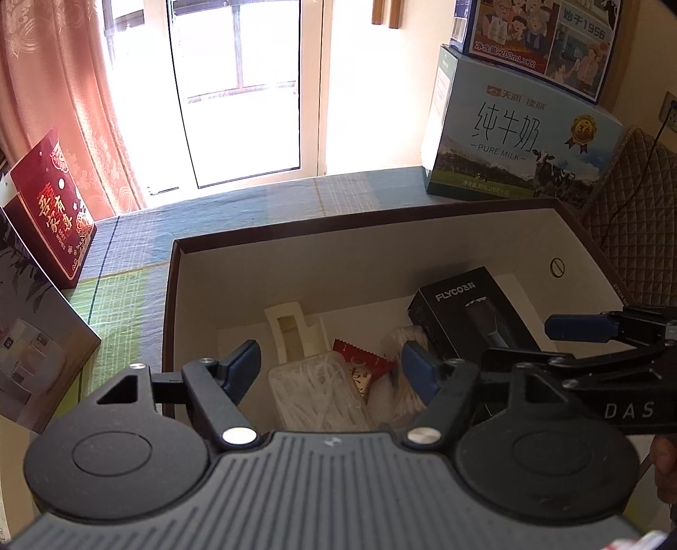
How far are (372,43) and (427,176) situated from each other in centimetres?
57.0

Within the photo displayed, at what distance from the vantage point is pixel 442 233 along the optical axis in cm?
24.4

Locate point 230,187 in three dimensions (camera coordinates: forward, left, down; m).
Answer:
(1.560, 0.533, -0.428)

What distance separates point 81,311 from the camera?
27.1cm

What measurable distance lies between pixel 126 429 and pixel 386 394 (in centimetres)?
21.8

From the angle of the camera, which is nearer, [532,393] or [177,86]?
[532,393]

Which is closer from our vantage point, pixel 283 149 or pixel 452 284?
pixel 452 284

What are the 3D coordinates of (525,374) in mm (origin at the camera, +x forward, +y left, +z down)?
(82, -61, 33)

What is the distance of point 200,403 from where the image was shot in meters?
0.073

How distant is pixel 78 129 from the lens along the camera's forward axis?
0.801 meters

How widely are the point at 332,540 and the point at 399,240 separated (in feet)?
0.716

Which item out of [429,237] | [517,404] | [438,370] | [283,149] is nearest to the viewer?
[517,404]

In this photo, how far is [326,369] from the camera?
20.8 centimetres

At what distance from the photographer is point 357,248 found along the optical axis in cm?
23.4

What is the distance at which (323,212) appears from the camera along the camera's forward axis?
39.2cm

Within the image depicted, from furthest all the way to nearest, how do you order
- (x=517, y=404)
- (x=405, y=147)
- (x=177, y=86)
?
(x=177, y=86)
(x=405, y=147)
(x=517, y=404)

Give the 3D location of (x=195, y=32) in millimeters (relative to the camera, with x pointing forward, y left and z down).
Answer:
(917, 553, -958)

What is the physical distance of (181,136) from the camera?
121.3cm

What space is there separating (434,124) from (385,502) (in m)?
0.434

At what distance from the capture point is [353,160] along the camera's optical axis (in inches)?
44.37

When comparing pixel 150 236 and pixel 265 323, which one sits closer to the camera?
pixel 265 323

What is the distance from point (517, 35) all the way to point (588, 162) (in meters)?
0.207

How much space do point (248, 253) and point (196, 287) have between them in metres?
0.047
